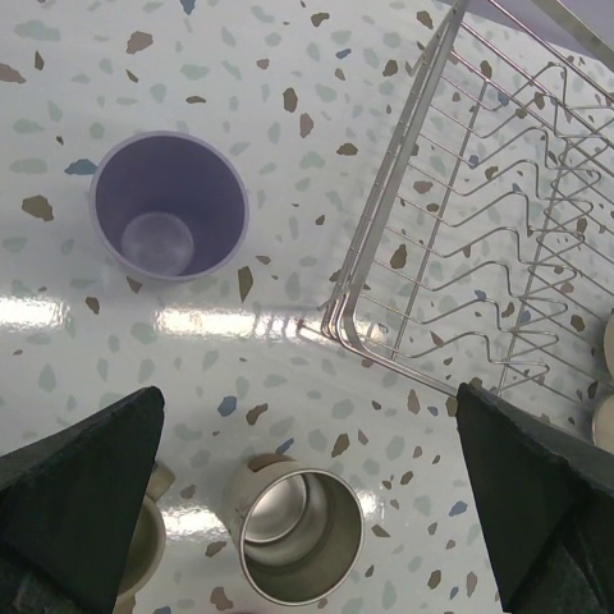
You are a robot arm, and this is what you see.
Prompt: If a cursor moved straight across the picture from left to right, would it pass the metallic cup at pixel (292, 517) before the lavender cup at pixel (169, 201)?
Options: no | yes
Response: no

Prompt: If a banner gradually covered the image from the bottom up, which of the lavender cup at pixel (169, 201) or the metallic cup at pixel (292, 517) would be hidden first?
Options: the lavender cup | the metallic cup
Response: the metallic cup

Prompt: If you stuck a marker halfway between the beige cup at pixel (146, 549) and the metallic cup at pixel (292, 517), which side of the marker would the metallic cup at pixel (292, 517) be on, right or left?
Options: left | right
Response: right

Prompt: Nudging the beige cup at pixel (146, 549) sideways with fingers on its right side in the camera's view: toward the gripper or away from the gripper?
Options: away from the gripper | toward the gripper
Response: away from the gripper

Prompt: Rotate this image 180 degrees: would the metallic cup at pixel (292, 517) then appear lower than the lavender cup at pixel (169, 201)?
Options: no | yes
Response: no

